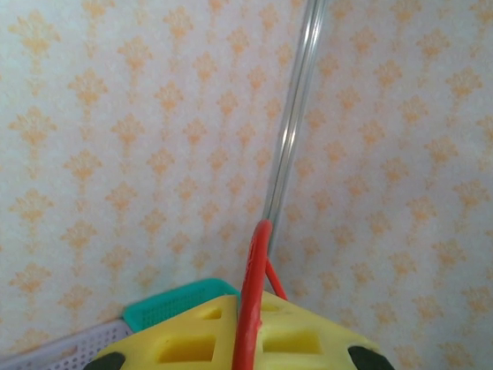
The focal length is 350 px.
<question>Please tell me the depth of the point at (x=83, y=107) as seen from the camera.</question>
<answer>roughly 20.3 inches</answer>
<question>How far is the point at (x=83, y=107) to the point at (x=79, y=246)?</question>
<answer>roughly 9.4 inches</answer>
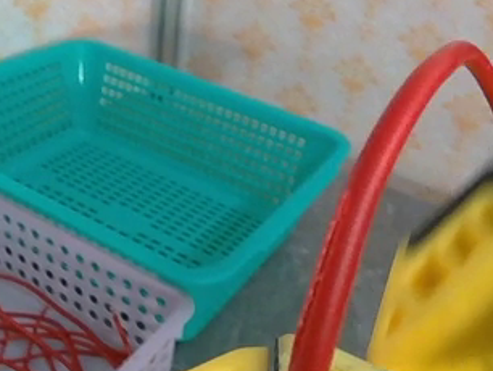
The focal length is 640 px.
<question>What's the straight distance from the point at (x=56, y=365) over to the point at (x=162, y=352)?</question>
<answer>roughly 3.8 inches</answer>
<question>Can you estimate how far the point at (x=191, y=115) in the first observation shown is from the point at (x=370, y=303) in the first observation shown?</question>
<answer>roughly 22.1 inches</answer>
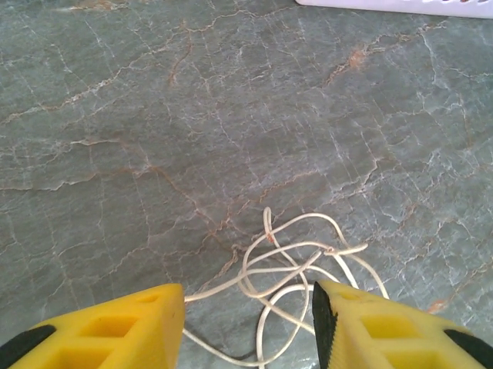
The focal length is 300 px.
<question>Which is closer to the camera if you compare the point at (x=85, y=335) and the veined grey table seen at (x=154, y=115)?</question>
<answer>the point at (x=85, y=335)</answer>
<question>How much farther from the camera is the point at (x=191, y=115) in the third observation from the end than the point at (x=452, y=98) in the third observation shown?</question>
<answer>17.5 inches</answer>
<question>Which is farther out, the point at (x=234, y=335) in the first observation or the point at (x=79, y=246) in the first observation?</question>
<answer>the point at (x=79, y=246) in the first observation</answer>
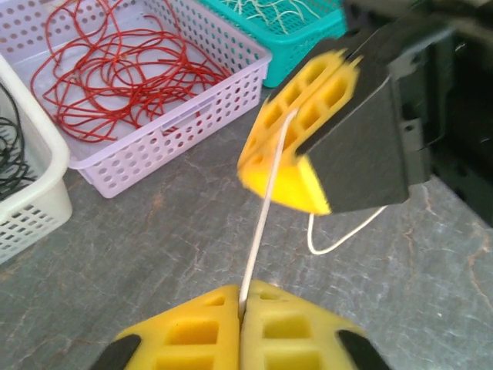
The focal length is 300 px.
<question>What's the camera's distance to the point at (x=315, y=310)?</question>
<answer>roughly 2.8 inches</answer>
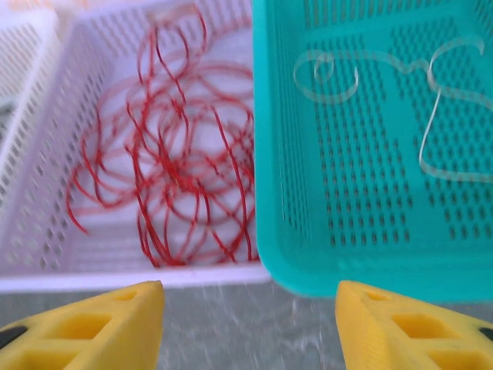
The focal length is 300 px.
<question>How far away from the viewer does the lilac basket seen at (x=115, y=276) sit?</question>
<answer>roughly 8.7 inches</answer>
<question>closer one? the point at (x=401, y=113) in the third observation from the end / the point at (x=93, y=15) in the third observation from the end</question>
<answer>the point at (x=93, y=15) in the third observation from the end</answer>
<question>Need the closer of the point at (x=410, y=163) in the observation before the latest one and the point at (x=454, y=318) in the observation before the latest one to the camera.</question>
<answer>the point at (x=410, y=163) in the observation before the latest one</answer>
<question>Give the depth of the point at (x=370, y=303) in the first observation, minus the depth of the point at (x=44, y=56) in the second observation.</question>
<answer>4.2 inches</answer>
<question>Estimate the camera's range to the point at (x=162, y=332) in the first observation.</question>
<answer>roughly 2.7 inches</answer>
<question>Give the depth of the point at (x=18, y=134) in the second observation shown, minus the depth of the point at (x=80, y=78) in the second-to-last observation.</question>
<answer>9.2 inches</answer>
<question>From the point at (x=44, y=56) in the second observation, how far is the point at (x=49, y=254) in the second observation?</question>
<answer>roughly 10.6 inches</answer>
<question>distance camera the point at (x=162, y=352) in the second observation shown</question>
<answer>roughly 16.8 inches</answer>
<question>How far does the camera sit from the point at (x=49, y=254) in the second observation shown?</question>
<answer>roughly 19.2 inches</answer>
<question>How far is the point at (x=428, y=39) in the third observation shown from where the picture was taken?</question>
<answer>roughly 8.7 inches</answer>
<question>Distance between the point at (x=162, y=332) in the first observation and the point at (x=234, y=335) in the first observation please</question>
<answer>roughly 0.6 inches</answer>
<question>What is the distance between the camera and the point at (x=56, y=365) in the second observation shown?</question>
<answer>roughly 18.6 inches</answer>
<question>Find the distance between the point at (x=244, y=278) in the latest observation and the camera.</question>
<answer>roughly 7.9 inches</answer>
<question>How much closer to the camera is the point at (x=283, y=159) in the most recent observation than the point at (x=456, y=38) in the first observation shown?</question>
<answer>15.5 inches</answer>
